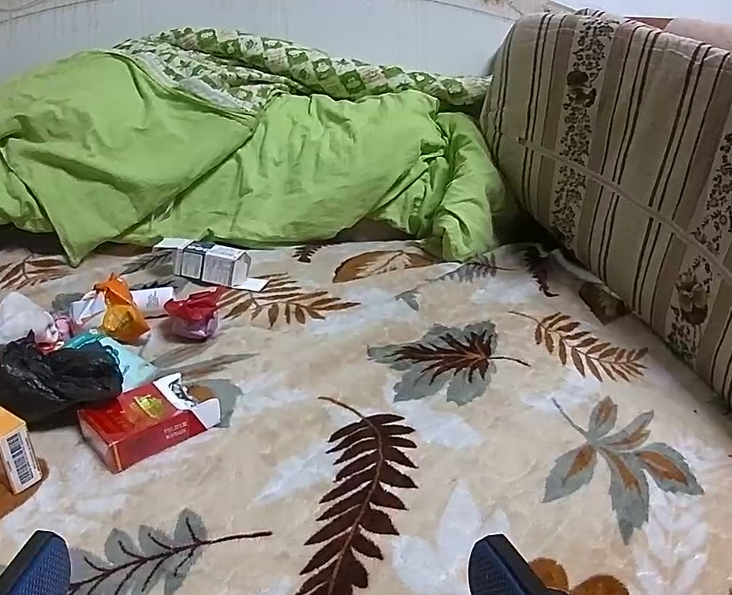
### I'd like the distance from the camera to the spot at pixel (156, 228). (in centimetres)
approx. 66 cm

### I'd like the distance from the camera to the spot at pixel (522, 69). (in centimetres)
approx. 68 cm

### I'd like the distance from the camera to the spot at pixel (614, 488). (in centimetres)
approx. 29 cm

